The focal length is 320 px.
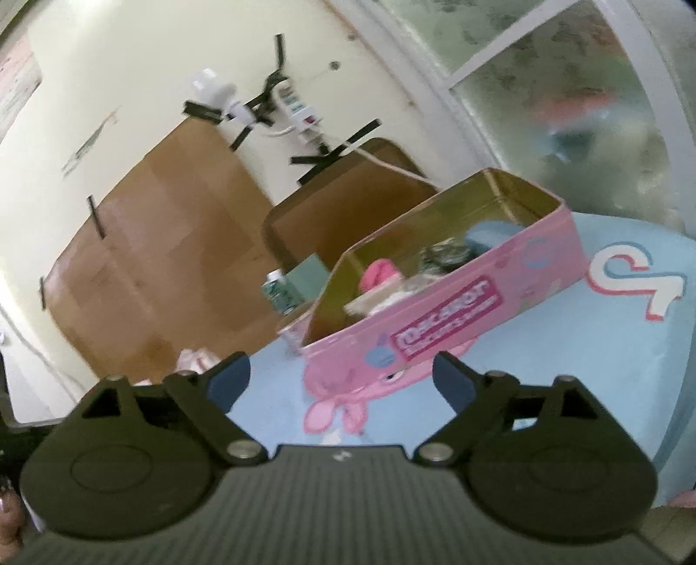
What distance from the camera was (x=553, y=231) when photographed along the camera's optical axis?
0.216 m

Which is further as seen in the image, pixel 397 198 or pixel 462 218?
pixel 397 198

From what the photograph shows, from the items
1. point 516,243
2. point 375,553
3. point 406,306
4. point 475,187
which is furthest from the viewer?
point 475,187

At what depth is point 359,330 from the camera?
0.287m

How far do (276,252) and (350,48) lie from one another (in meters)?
0.512

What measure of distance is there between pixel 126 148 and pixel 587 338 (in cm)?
89.9

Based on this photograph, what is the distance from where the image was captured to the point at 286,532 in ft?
0.117

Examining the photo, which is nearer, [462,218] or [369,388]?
[369,388]

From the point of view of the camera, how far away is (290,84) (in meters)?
0.583

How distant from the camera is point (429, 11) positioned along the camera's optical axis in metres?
0.419

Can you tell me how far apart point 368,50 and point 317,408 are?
737 mm

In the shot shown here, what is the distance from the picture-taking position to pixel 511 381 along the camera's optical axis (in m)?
0.080

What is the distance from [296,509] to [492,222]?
384 millimetres

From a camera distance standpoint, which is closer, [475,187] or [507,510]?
[507,510]

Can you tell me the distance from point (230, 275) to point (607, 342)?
691 millimetres

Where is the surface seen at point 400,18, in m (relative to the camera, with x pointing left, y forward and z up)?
(-0.127, 0.513, 0.545)

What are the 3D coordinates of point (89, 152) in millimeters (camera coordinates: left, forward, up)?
(653, 607, 325)

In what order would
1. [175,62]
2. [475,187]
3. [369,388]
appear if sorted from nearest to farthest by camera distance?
[369,388], [475,187], [175,62]

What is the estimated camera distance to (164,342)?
72.6 centimetres

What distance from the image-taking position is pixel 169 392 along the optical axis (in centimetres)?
7.4

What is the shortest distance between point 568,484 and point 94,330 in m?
0.987

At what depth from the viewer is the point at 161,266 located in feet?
2.231

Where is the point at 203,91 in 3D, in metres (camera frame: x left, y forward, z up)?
(0.266, 0.515, 0.362)
